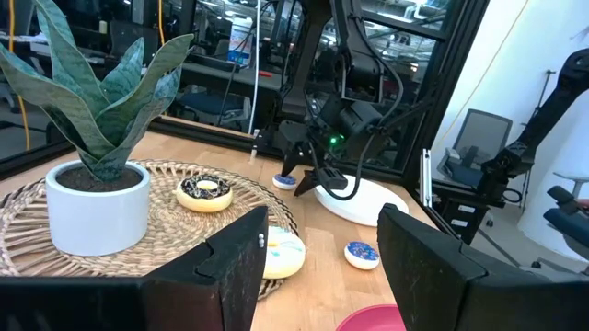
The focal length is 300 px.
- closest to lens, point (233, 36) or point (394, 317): point (394, 317)
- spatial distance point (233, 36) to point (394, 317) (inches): 56.0
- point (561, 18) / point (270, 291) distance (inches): 134.6
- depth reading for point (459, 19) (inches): 26.1
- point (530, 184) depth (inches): 109.9
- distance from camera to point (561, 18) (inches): 97.8
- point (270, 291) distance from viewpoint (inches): 12.9
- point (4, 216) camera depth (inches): 13.2
